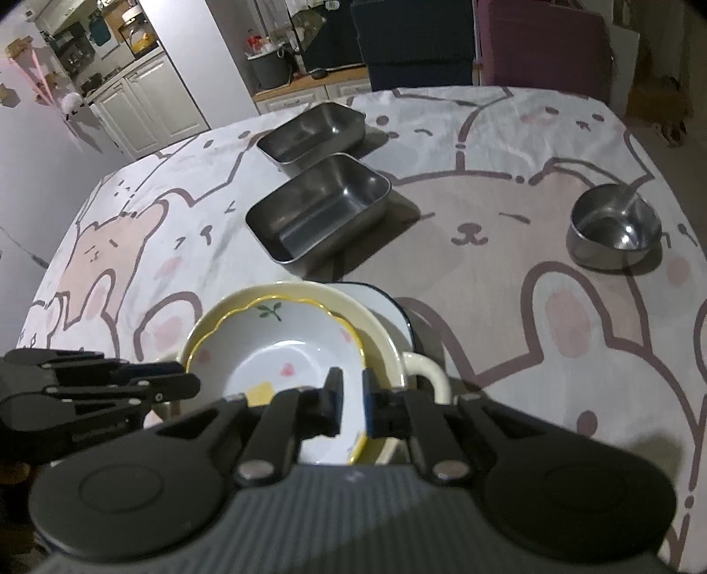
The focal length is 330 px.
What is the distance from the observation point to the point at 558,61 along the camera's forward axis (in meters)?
1.159

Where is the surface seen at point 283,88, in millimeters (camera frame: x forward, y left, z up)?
(1797, 463, 1382)

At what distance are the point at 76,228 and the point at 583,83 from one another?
93.09 inches

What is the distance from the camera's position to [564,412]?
20.4cm

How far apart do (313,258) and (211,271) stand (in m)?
0.146

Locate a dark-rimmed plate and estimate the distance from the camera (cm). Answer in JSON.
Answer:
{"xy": [389, 305], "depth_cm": 23.6}

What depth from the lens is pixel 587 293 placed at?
24.4 cm

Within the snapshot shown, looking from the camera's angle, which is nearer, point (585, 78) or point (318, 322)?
point (318, 322)

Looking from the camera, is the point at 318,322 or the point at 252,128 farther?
the point at 252,128

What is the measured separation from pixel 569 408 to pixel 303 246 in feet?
0.976

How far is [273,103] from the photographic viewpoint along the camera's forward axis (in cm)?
189.5

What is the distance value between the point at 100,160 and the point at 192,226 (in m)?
1.003

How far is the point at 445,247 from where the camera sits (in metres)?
0.304

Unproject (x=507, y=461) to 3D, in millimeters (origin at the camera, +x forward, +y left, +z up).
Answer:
(55, -31, -33)

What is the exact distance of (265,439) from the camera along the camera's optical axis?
2.67 inches

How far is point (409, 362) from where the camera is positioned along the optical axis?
192 millimetres

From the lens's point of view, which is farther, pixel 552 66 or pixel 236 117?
pixel 236 117

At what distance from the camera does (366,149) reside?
409 mm
